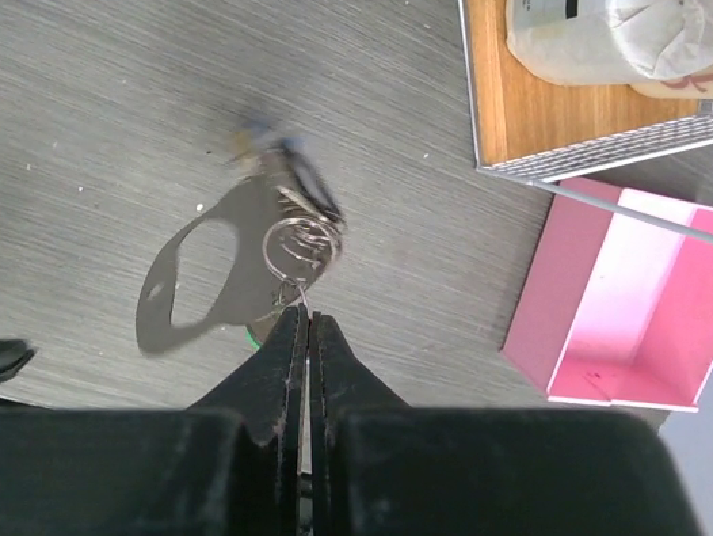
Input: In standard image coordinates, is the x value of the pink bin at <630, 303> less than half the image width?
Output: no
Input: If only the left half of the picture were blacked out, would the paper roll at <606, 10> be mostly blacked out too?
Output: no
